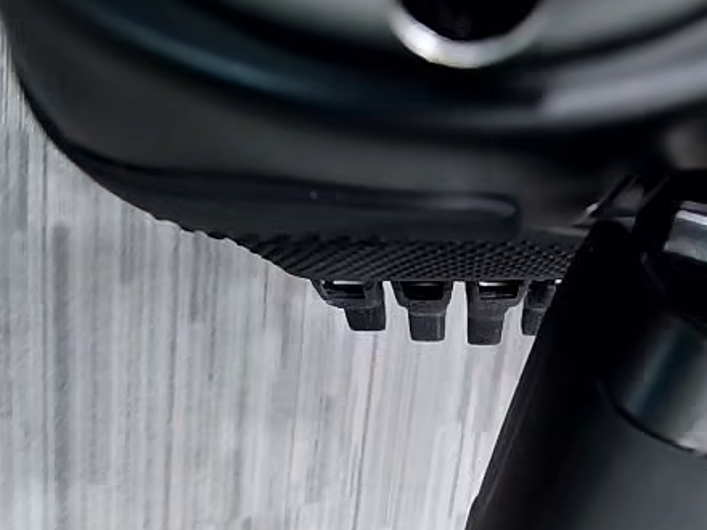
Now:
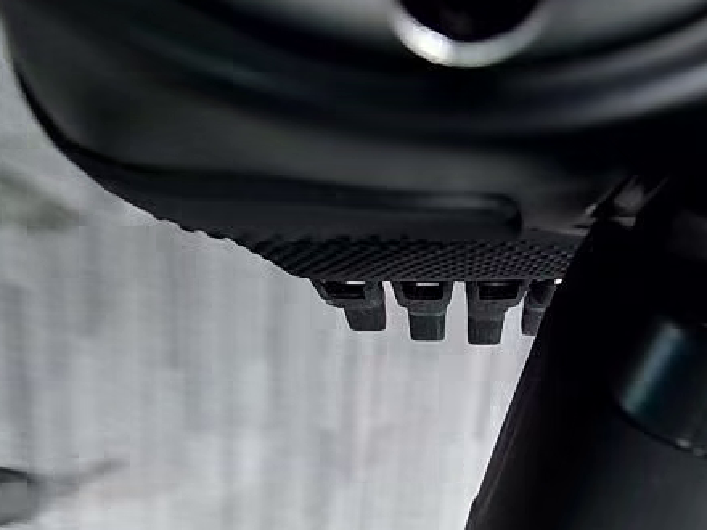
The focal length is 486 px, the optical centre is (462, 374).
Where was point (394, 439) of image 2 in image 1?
[389, 409]
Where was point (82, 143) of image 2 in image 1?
on the gripper
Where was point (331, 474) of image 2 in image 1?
[333, 437]
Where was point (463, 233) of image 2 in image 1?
on the gripper
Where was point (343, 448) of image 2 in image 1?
[344, 413]
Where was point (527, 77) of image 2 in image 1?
on the gripper
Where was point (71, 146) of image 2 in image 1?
on the gripper
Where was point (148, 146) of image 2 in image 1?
on the gripper
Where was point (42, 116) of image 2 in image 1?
on the gripper
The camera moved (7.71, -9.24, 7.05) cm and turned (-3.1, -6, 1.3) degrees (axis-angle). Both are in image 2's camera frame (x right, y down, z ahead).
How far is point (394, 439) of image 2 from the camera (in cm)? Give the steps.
In image 1: (389, 409)
Lens distortion: small
Corrected for the turn = (389, 409) rotated by (3.1, 6, -1.3) degrees = (441, 383)
Disparity in y = 383 - 439 = -56 px
Pixels from centre = 383 - 374 = 9 px
Depth = (focal length × move down - pixels from centre × move ahead) / disparity = (486 × (-9.24) - 9 × 7.05) / (-56) = (-4490.64 - 63.45) / (-56) = -4554.09 / (-56) = 81.3 cm
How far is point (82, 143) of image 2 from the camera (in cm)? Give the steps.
In image 1: it moves with the camera, so can't triangulate
Estimated depth ≈ 5.0 cm
